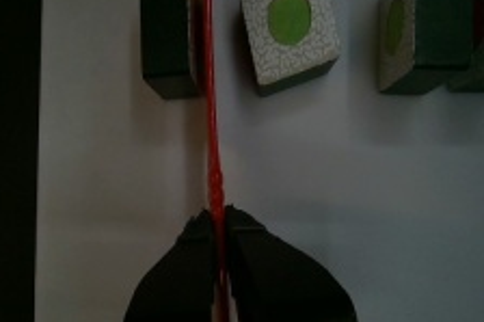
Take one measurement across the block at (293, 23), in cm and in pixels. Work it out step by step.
Physical size ≈ 3.0 cm
Edges: (246, 33), (333, 15)
Size in pixels = √((333 − 246)² + (33 − 15)²) = 89 px
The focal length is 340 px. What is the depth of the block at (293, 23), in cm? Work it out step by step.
Depth = focal length × physical size / size in pixels = 340 × 3.0 / 89 = 11.5 cm
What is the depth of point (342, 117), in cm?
13.7
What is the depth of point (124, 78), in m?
0.145
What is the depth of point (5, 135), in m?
0.150
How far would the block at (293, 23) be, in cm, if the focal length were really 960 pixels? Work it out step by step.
Depth = focal length × physical size / size in pixels = 960 × 3.0 / 89 = 32.4 cm
